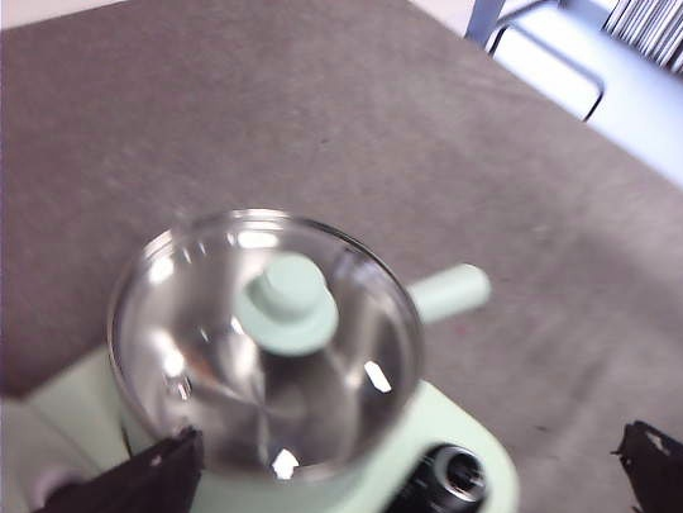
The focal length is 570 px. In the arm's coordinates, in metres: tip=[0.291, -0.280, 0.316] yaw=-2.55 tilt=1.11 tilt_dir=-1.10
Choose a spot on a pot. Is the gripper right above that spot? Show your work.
Pot: at (216, 500)
Spot straight below the gripper: below the image
Gap right in the image ≈ -0.054 m
Gap up in the image ≈ 0.056 m
Image right, in the arm's axes = (cos(yaw), sin(yaw)) = (cos(-2.55), sin(-2.55)) = (-0.830, -0.558)
Image up, in the arm's axes = (-sin(yaw), cos(yaw)) = (0.558, -0.830)
Move = gap right · image right + gap up · image up = -0.054 · (-0.830, -0.558) + 0.056 · (0.558, -0.830) = (0.076, -0.016) m
New position = tip + move = (0.291, -0.280) + (0.076, -0.016) = (0.367, -0.296) m
Distance to move = √(0.076² + (-0.016)²) = 0.078 m
Lined up (within 0.02 m)? 0.078 ≥ 0.02, so no
